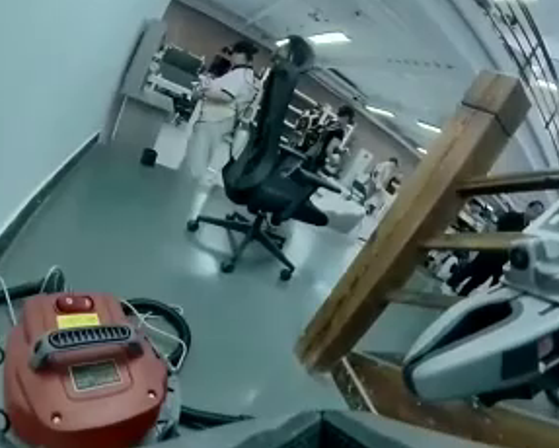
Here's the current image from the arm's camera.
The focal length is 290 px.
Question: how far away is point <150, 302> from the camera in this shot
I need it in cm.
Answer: The range from the camera to point <150, 302> is 100.5cm.

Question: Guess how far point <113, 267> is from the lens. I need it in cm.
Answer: The estimated depth of point <113, 267> from the camera is 112.3cm.

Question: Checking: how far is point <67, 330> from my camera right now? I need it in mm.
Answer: Measured from the camera, point <67, 330> is 311mm away.

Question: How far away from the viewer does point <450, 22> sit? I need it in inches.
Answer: In this image, the depth of point <450, 22> is roughly 92.5in.

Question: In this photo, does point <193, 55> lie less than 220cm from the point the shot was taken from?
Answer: no

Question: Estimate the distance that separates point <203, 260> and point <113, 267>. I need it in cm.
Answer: Straight-line distance, point <203, 260> to point <113, 267>: 46.2cm.

